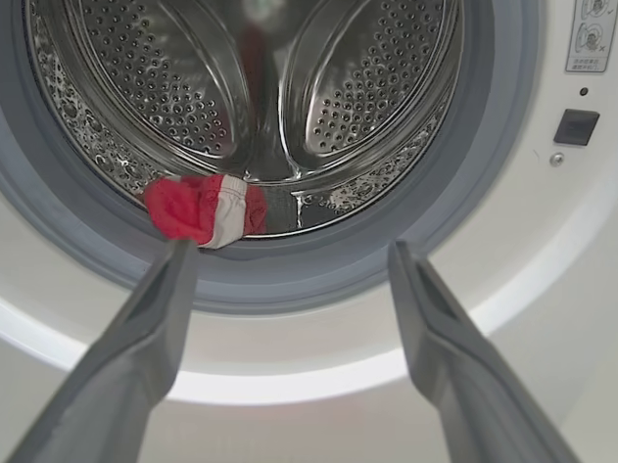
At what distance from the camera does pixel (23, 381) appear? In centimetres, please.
About 34.6 centimetres.

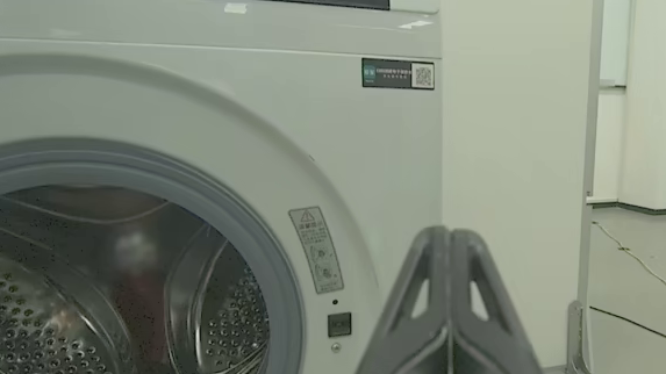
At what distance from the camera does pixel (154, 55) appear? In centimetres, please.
About 38.2 centimetres.

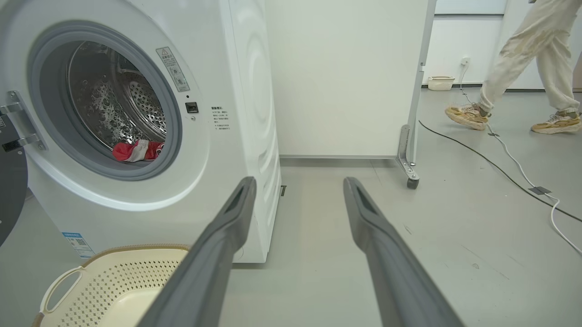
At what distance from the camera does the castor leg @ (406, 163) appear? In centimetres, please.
About 102.0 centimetres.

